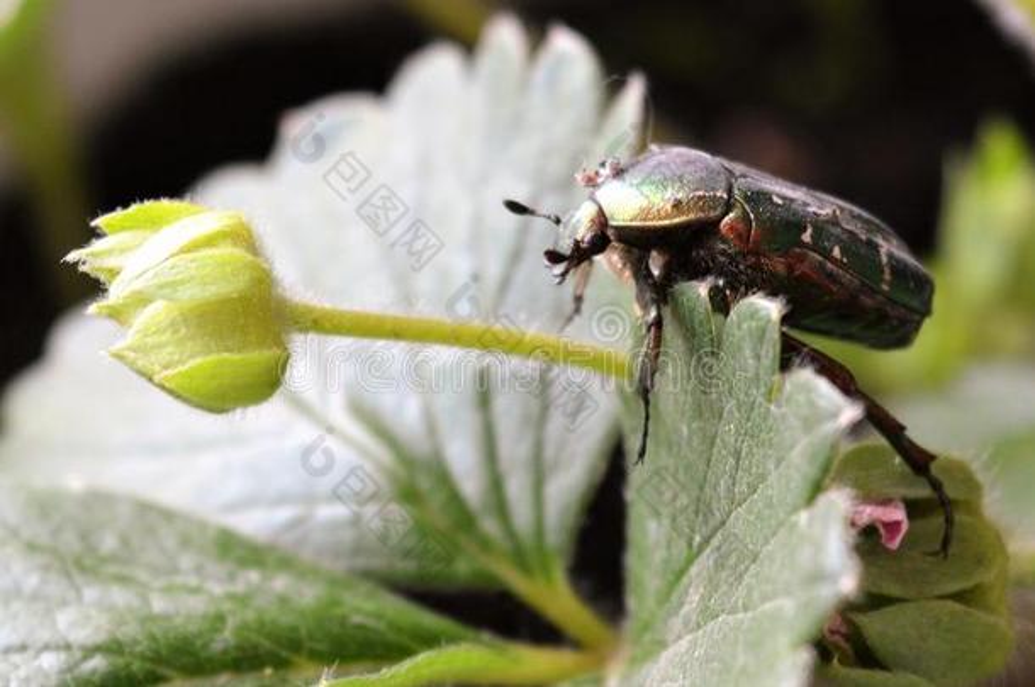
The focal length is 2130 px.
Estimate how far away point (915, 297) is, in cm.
10.1
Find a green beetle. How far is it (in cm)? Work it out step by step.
Pixel: (752, 258)
Opposite edges: (508, 201), (911, 340)
Size in the image = sqrt((911 - 508)**2 + (340 - 201)**2) = 426 px
True size ~ 1.9 cm
Distance = focal length * true size / size in the image = 2130 * 1.9 / 426 = 9.5 cm
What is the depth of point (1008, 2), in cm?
12.7
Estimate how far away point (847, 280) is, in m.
0.098
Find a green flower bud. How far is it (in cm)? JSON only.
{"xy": [190, 302], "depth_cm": 9.0}
